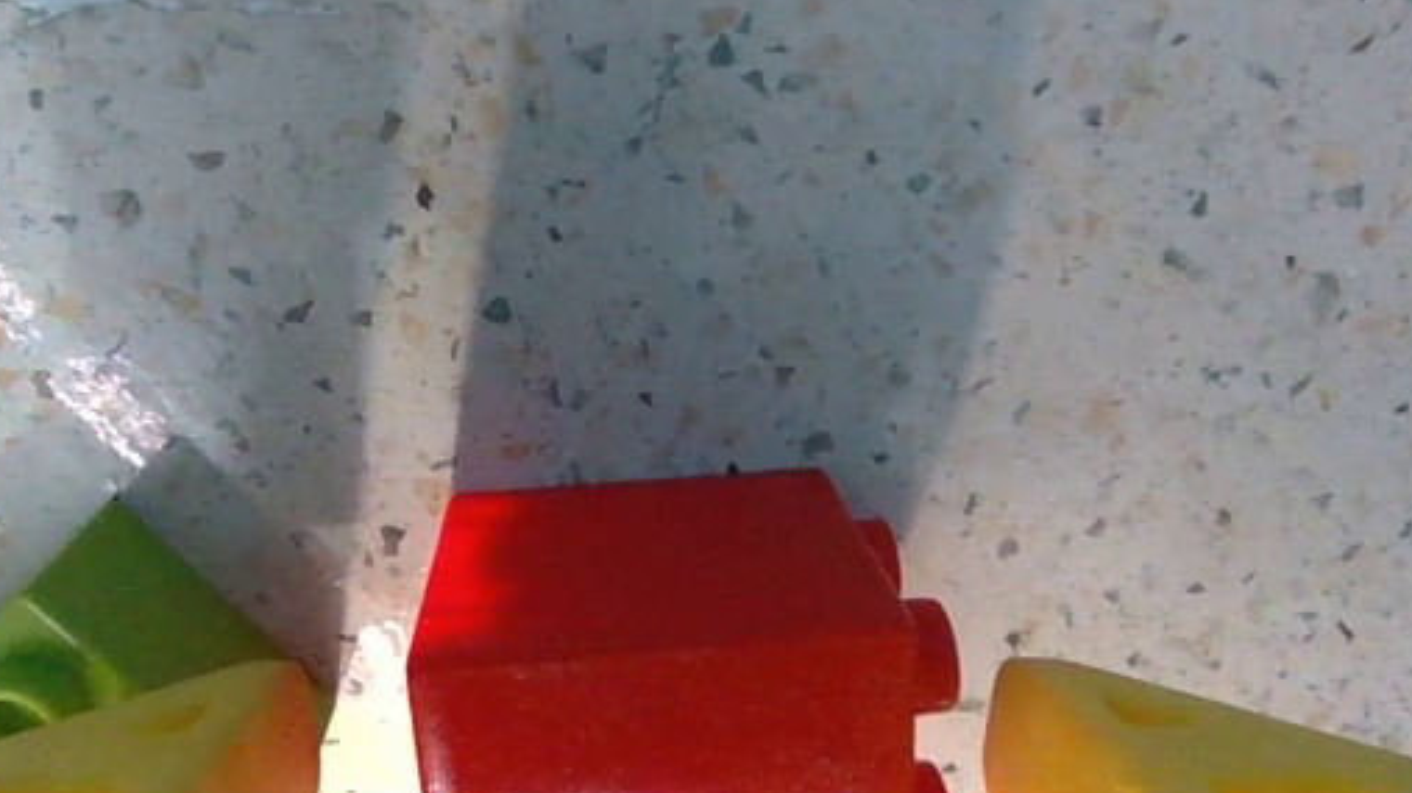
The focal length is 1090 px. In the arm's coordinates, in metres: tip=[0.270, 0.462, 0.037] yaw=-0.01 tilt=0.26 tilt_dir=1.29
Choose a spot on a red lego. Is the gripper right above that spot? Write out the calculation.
Red lego: pixel (672, 733)
Going straight down, the gripper lands at: (649, 716)
Error right in the image ~ 0.001 m
Error up in the image ~ 0.005 m
Image right, in the arm's axes = (cos(yaw), sin(yaw)) = (cos(-0.01), sin(-0.01)) = (1.000, -0.010)
Image up, in the arm's axes = (-sin(yaw), cos(yaw)) = (0.010, 1.000)
Move = error right * image right + error up * image up = 0.001 * (1.000, -0.010) + 0.005 * (0.010, 1.000) = (0.001, 0.005) m
New position = tip + move = (0.270, 0.462) + (0.001, 0.005) = (0.271, 0.467) m
Length of the move = sqrt(0.001**2 + 0.005**2) = 0.005 m
Lined up (within 0.02 m)? 0.005 < 0.02, so yes
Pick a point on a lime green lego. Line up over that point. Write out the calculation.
Lime green lego: pixel (32, 649)
Going straight down, the gripper lands at: (649, 716)
Error right in the image ~ -0.052 m
Error up in the image ~ 0.006 m
Image right, in the arm's axes = (cos(yaw), sin(yaw)) = (cos(-0.01), sin(-0.01)) = (1.000, -0.010)
Image up, in the arm's axes = (-sin(yaw), cos(yaw)) = (0.010, 1.000)
Move = error right * image right + error up * image up = -0.052 * (1.000, -0.010) + 0.006 * (0.010, 1.000) = (-0.052, 0.007) m
New position = tip + move = (0.270, 0.462) + (-0.052, 0.007) = (0.218, 0.469) m
Length of the move = sqrt((-0.052)**2 + 0.007**2) = 0.052 m
Lined up before moving (within 0.02 m)? 0.052 >= 0.02, so no
